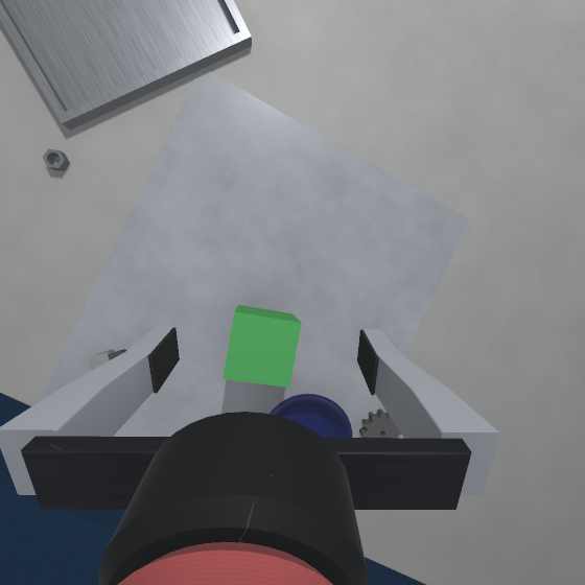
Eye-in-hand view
Check whether the distance from the camera to the cube seen at (262, 347) is below 0.1 meters.
Answer: No.
What depth would a depth sensor at the camera report for the gear seen at (379, 426) in m? Leave out the unit.
Answer: 0.32
What's the 3D distance the gear seen at (379, 426) to the nut seen at (50, 158) in m? Leave out the unit.
Answer: 0.42
Please tell me the depth of the nut seen at (50, 158) as seen from the camera. In m, please. Leave out the unit.
Answer: 0.27
Compare pixel (548, 211) with pixel (156, 12): which one is closer to the camera?
Answer: pixel (156, 12)
What's nearer the camera in this picture, pixel (199, 321) or pixel (548, 254)?
Answer: pixel (199, 321)
